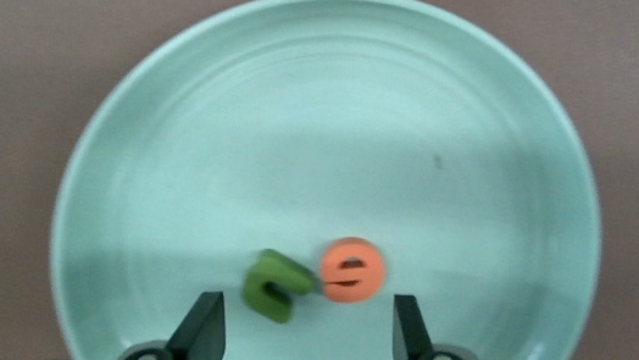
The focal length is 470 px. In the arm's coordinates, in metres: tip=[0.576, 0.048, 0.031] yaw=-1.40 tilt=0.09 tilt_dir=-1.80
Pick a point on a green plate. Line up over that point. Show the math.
Green plate: pixel (315, 97)
Where the gripper would land: (309, 286)
Offset right in the image ≈ 0.004 m
Offset up in the image ≈ 0.075 m
Image right, in the arm's axes = (cos(yaw), sin(yaw)) = (cos(-1.40), sin(-1.40)) = (0.170, -0.985)
Image up, in the arm's axes = (-sin(yaw), cos(yaw)) = (0.985, 0.170)
Move = offset right × image right + offset up × image up = 0.004 × (0.170, -0.985) + 0.075 × (0.985, 0.170) = (0.075, 0.009) m
New position = tip + move = (0.576, 0.048) + (0.075, 0.009) = (0.651, 0.057) m
Distance to move = √(0.075² + 0.009²) = 0.076 m
Lined up already (within 0.02 m)? 0.076 ≥ 0.02, so no
